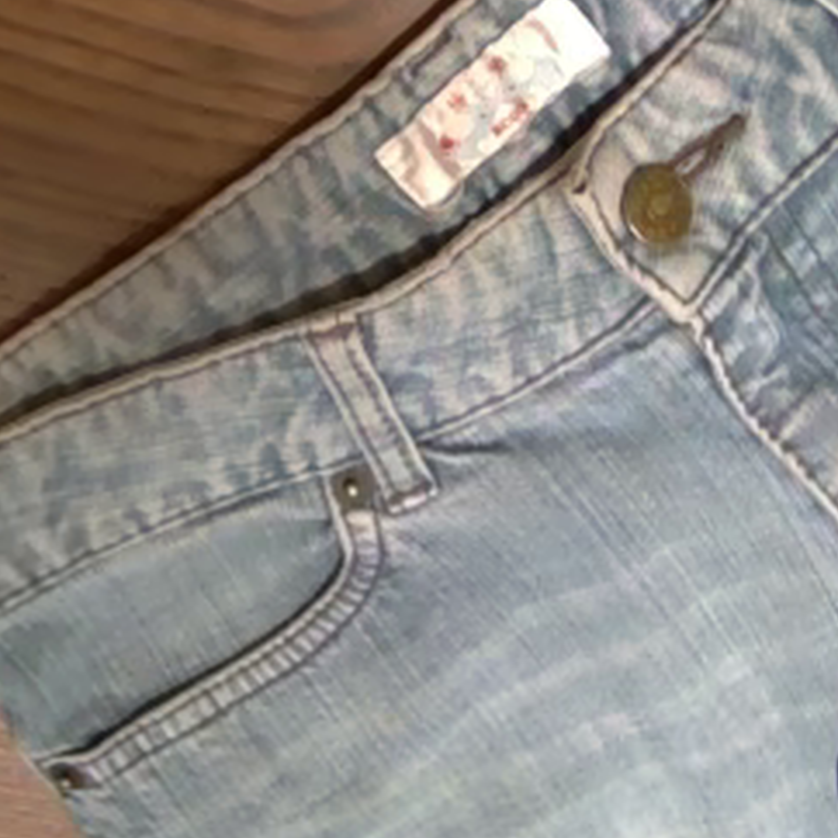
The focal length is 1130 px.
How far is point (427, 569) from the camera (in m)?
0.283
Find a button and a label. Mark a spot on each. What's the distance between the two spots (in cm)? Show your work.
Button: pixel (659, 195), depth ≈ 25.1 cm
Label: pixel (489, 91), depth ≈ 24.1 cm
Gap across the image ≈ 4.5 cm
Depth gap = 25.1 - 24.1 = 1.0 cm
Total distance = √(gap across the image² + depth gap²) = √(4.5² + 1.0²) = 4.6 cm
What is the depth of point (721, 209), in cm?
25.3
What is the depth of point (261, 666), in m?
0.291
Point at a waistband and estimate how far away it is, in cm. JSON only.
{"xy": [593, 251], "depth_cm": 25.5}
